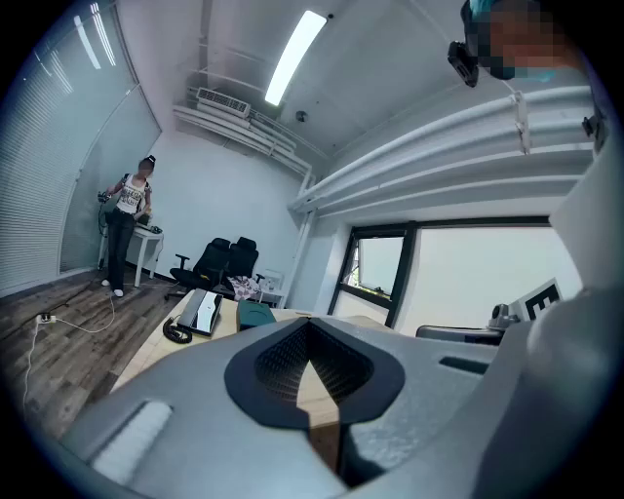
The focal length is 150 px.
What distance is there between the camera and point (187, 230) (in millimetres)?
2039

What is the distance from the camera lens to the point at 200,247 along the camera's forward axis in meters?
2.157

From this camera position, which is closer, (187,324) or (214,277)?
(187,324)

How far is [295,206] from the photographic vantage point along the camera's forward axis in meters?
2.761

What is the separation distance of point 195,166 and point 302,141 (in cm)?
199.4

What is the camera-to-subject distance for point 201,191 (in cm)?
211.2

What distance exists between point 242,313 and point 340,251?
1773 mm

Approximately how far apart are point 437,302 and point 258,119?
3.574 meters

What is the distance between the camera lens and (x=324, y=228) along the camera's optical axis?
249.9 centimetres

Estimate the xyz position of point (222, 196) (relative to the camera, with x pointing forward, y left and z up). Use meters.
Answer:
(2.305, 1.574, 0.898)

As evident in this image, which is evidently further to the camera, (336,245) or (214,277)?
(336,245)

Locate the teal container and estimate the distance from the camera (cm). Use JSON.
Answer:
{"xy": [255, 315], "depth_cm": 55.5}

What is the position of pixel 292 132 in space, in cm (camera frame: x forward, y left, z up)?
(224.1, 33.7, 206.5)

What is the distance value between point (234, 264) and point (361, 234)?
2.066 m

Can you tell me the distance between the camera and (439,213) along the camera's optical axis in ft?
3.583

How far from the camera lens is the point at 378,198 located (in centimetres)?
159.6

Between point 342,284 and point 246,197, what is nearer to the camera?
point 342,284

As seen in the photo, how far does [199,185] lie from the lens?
6.848ft
